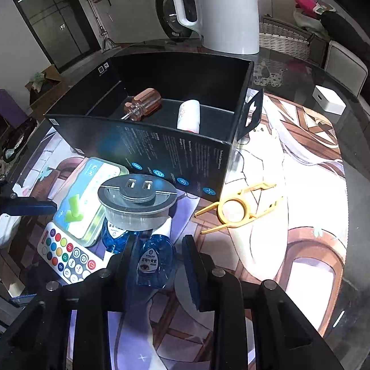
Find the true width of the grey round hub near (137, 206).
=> My estimate is 5.2 centimetres.
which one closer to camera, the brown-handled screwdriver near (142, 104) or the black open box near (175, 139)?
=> I'd say the black open box.
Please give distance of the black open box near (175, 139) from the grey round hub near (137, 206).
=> 5.1 centimetres or so.
